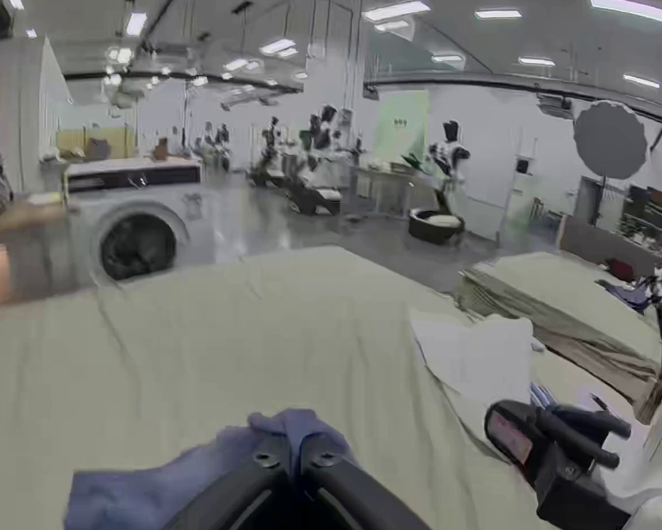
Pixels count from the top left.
Between point (58, 352) and point (46, 175), the object deeper in the scene is point (46, 175).
Comparing point (488, 396) with point (257, 327), the object at greater depth is point (257, 327).
Relative to the camera, point (406, 366) sits at a depth of 59.5 cm.
